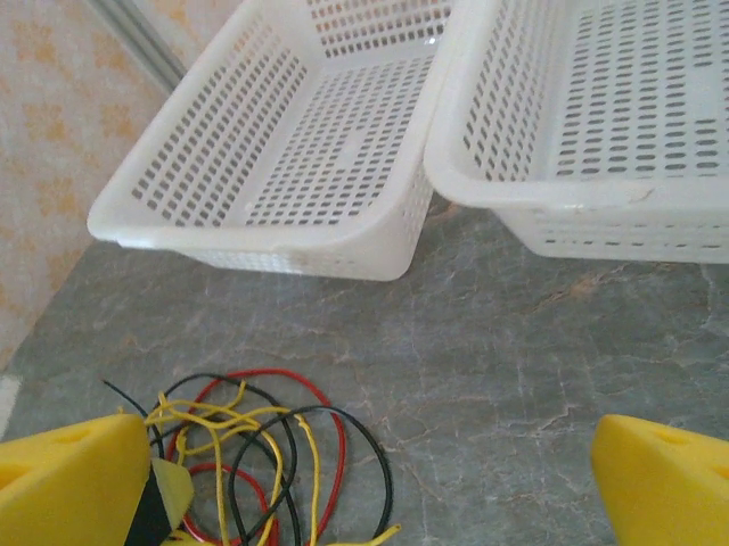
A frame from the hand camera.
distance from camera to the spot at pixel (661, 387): 22 cm.
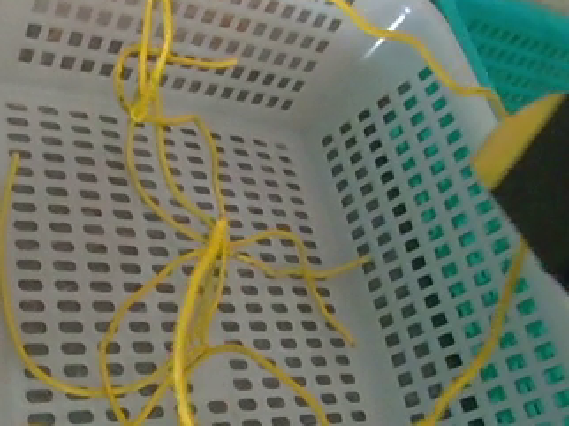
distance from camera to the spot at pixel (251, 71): 39 cm.
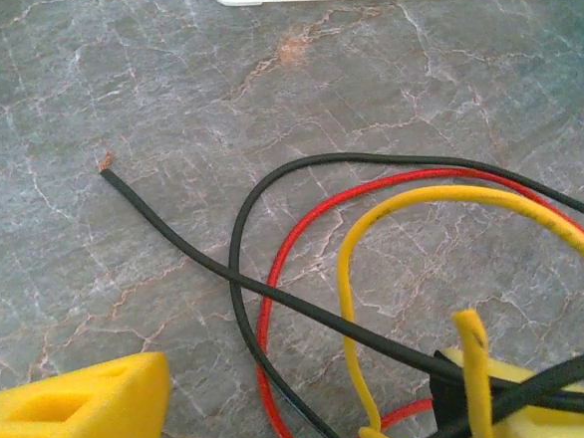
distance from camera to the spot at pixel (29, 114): 13 cm.
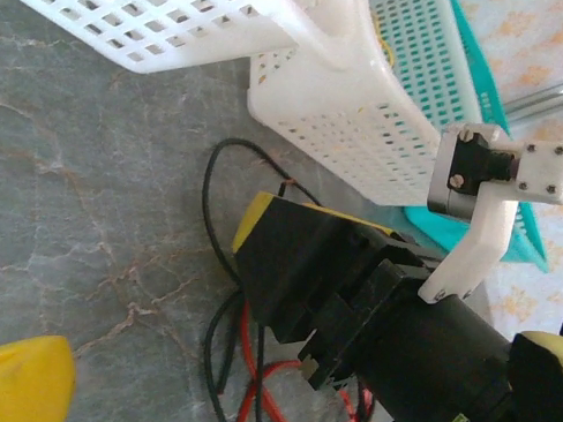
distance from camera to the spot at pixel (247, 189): 28 cm.
